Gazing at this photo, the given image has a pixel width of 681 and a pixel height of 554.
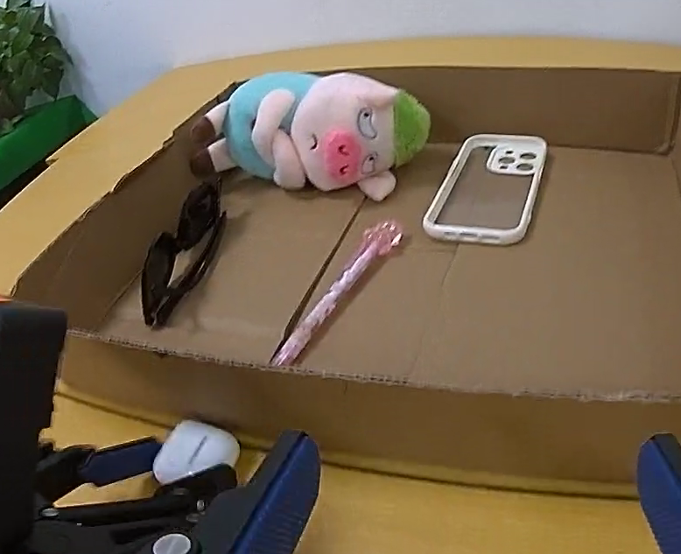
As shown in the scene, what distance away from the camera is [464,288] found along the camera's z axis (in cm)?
34.0

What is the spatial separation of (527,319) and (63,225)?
0.533 metres

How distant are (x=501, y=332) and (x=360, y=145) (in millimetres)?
195

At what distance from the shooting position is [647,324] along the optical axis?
0.280 meters

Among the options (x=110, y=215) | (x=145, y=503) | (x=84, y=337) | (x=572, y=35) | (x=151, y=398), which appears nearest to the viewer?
(x=145, y=503)

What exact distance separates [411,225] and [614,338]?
18.1cm

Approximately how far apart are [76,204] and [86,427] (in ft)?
1.259

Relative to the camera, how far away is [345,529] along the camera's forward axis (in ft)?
0.778

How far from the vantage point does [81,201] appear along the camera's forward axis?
623 millimetres

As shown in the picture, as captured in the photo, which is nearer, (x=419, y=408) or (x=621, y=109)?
(x=419, y=408)

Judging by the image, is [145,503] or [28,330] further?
[145,503]

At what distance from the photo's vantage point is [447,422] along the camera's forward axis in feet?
0.684

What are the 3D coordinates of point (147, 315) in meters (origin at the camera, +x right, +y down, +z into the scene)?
(-0.141, 0.026, 0.371)

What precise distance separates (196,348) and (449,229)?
19.4 centimetres

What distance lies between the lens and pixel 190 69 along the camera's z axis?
3.461ft

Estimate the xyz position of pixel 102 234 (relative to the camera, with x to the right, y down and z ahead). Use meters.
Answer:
(-0.194, -0.034, 0.405)

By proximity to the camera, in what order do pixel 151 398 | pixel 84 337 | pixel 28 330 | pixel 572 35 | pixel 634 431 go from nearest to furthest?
1. pixel 28 330
2. pixel 634 431
3. pixel 84 337
4. pixel 151 398
5. pixel 572 35

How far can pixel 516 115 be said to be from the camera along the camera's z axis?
45.9 cm

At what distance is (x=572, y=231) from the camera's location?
36.1 cm

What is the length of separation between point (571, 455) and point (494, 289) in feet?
0.483

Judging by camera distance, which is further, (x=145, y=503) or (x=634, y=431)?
(x=145, y=503)

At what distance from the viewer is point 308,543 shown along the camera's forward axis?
23.5 cm

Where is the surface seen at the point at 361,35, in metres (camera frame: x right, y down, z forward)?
(0.019, -0.441, 0.923)
